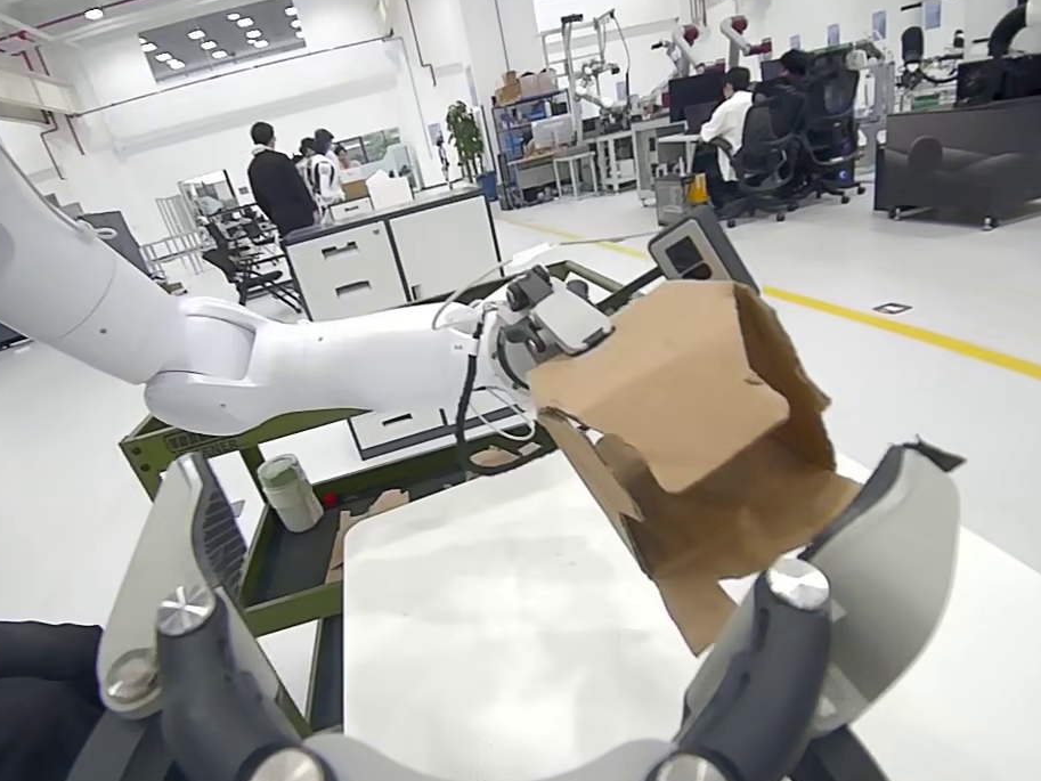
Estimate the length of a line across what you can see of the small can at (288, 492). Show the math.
True size ≈ 15.1 cm
Opposite edges: (271, 458), (307, 530)
Size in the image = sqrt((307 - 271)^2 + (530 - 458)^2) = 80 px
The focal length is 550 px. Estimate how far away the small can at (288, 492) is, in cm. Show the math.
Distance from the camera = focal length * true size / size in the image = 550 * 15.1 / 80 = 103.8 cm
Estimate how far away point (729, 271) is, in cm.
30.8
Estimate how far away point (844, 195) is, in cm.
412.6
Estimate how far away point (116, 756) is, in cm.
7.3
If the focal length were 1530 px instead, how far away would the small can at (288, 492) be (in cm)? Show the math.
Distance from the camera = focal length * true size / size in the image = 1530 * 15.1 / 80 = 288.8 cm
